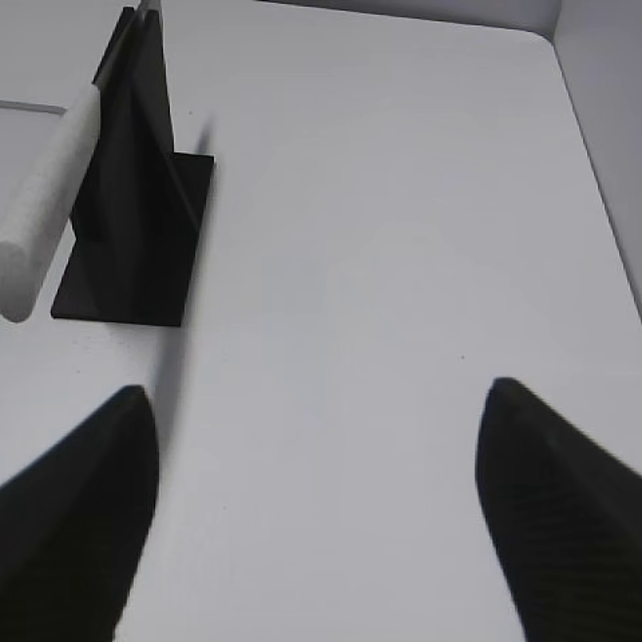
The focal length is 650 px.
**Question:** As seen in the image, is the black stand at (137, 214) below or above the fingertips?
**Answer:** above

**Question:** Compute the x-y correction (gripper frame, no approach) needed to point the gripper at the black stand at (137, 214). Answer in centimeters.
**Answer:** left 10.5 cm, down 4.4 cm

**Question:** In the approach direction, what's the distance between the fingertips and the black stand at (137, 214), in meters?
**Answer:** 0.279 m

